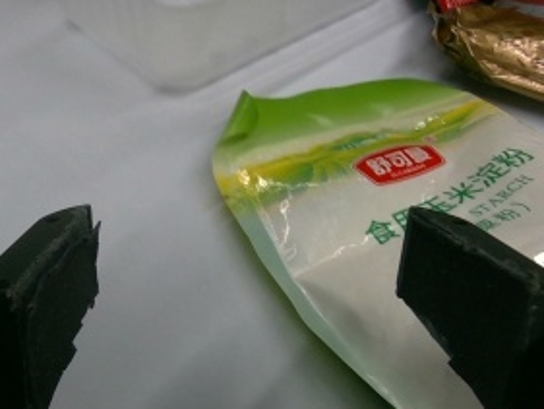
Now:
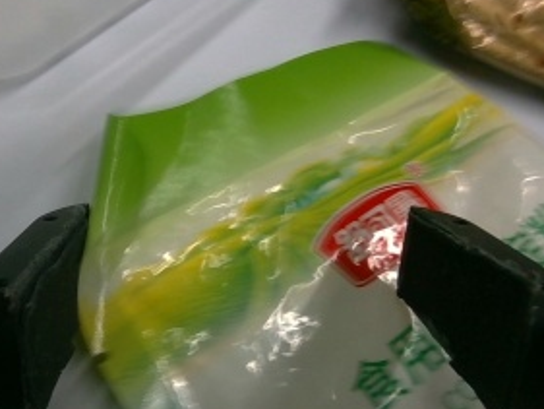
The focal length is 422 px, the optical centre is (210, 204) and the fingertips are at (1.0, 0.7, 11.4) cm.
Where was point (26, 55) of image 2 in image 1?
[196, 76]
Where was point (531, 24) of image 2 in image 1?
out of view
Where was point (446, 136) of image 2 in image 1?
[454, 123]
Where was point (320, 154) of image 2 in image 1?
[367, 127]
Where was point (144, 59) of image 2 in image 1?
[262, 83]
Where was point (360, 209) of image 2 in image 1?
[386, 152]
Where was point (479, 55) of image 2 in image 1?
[498, 83]
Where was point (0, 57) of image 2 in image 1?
[182, 76]
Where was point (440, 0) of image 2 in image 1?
[464, 47]
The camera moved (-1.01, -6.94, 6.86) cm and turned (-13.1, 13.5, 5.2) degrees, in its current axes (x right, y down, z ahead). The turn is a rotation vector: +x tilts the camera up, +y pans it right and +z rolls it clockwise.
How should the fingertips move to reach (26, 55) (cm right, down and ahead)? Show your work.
In image 1: (196, 76)
Lens distortion: small
Corrected for the turn = (196, 76) rotated by (13.1, -13.5, -5.2) degrees = (68, -41)
Disparity in y = -41 - 55 = -96 px
Pixels from centre = -41 - 204 = -245 px
Depth = (focal length * move down - pixels from centre * move ahead) / disparity = (422 * (-6.94) - (-245) * 6.86) / (-96) = (-2928.68 - (-1680.7)) / (-96) = -1247.98 / (-96) = 13.0 cm
Right of the camera = (x - centre x) * depth / focal length = (26 - 210) * 13.0 / 422 = -5.7 cm
Down from the camera = (y - centre y) * depth / focal length = (55 - 204) * 13.0 / 422 = -4.6 cm
From the fingertips = (right, down, depth) - fingertips = (-5.7, -4.6, 13.0) - (1.0, 0.7, 11.4) = (-6.7, -5.3, 1.6) cm
Between the fingers? no
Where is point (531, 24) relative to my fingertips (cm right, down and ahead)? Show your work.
In image 1: out of view, so can't triangulate
Depth: about 16.1 cm
Right of the camera: about 12.4 cm
Down from the camera: about -6.9 cm
From the fingertips = (right, down, depth) - fingertips = (12.4, -6.9, 16.1) - (1.0, 0.7, 11.4) = (11.4, -7.6, 4.7) cm
Between the fingers? no
